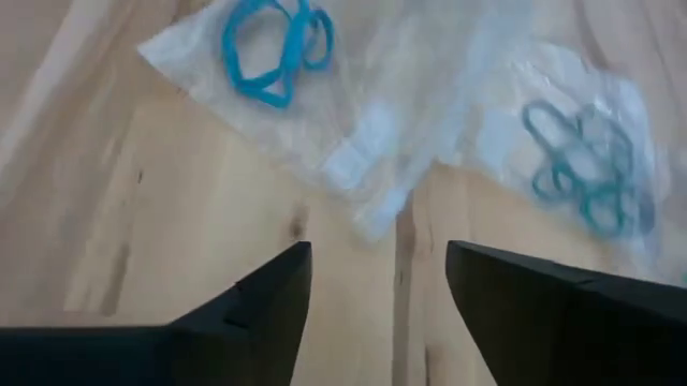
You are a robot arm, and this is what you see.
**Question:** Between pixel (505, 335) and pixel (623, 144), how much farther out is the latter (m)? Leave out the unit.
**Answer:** 0.183

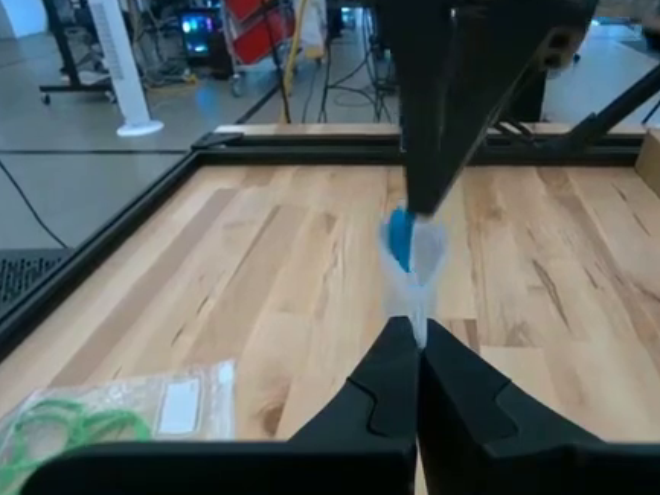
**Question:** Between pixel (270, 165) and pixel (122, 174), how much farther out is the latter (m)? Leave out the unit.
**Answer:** 2.097

